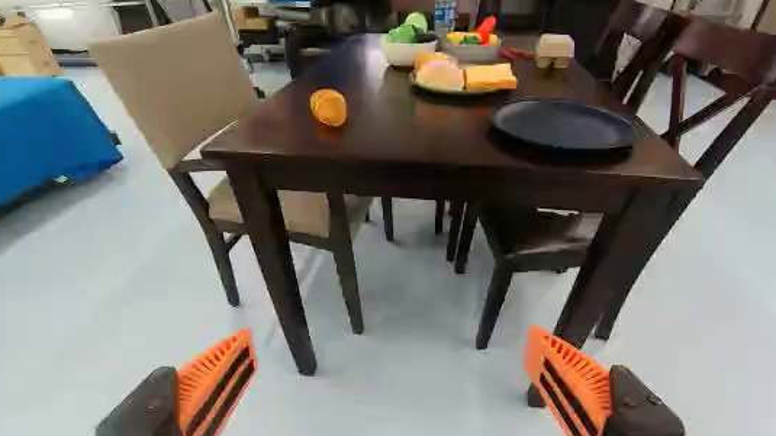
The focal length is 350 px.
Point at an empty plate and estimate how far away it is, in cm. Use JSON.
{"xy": [564, 126], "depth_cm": 63.2}
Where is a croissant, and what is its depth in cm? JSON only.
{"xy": [331, 109], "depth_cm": 63.5}
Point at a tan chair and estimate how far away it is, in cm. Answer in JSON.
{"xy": [151, 81], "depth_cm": 78.5}
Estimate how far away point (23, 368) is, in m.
1.08
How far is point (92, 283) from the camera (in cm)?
137.8
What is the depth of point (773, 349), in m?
1.10
